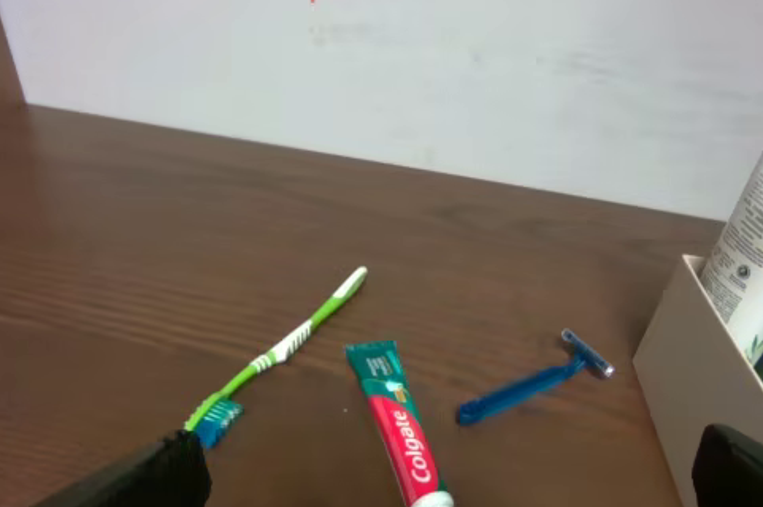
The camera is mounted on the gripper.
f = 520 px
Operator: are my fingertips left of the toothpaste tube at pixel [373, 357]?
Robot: No.
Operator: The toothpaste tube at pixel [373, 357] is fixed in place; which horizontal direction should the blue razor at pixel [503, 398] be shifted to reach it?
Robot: Left.
